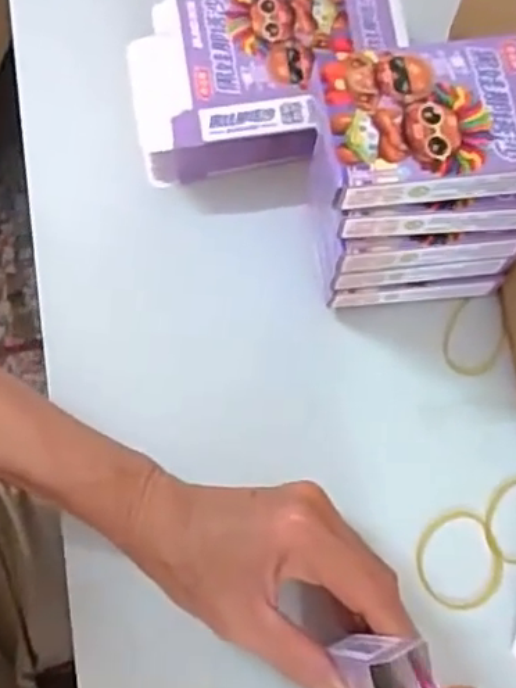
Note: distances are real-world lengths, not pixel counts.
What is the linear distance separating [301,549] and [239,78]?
0.246 meters

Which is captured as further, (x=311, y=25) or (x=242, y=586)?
(x=311, y=25)

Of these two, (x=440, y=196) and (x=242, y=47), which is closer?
(x=440, y=196)

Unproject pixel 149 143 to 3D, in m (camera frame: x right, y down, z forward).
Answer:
(-0.059, -0.107, 0.415)

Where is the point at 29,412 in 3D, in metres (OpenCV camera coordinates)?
(-0.103, 0.031, 0.348)

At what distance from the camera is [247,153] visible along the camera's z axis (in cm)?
43.1

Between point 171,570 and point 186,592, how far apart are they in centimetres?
1.2

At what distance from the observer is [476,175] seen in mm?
322

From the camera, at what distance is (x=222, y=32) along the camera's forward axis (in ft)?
1.370

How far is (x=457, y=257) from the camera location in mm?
379

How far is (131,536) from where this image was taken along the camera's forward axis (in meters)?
0.344

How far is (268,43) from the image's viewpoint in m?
0.420

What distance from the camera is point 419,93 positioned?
33.0cm

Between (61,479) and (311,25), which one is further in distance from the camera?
(311,25)

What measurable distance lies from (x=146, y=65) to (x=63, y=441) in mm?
208

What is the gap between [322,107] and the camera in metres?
0.326

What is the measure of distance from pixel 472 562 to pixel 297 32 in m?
0.289

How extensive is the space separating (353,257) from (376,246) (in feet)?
0.039

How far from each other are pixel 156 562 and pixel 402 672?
113 millimetres

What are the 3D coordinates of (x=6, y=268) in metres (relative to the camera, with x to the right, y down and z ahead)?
(-0.369, -0.110, 1.121)

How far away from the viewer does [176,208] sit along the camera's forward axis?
44.6cm
